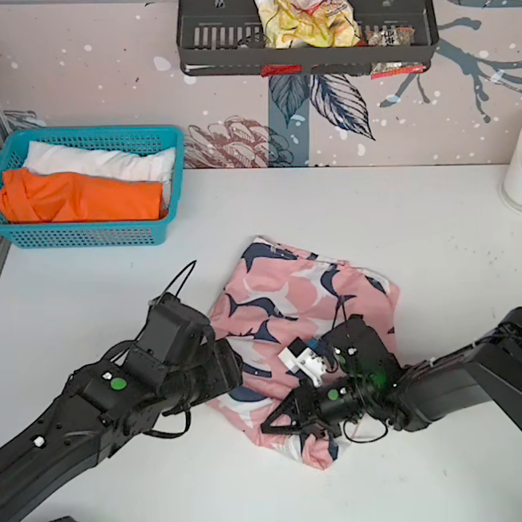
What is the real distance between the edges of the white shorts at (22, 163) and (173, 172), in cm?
30.2
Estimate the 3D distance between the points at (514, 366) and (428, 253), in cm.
56.2
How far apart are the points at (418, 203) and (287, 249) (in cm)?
29.2
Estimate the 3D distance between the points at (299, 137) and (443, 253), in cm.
38.2
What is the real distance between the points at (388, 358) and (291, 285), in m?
0.297
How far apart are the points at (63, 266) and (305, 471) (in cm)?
57.5
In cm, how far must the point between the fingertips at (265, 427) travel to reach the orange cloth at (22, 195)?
61.0
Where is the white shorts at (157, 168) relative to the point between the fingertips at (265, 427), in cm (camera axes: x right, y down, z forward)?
-21.1, -41.1, 26.4
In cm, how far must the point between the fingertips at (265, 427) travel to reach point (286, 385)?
7.6
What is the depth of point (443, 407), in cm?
67.6
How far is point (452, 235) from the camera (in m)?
1.131
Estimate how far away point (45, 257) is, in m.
1.094
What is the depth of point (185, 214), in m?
1.171
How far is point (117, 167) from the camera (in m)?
1.157
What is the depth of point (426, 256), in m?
1.090
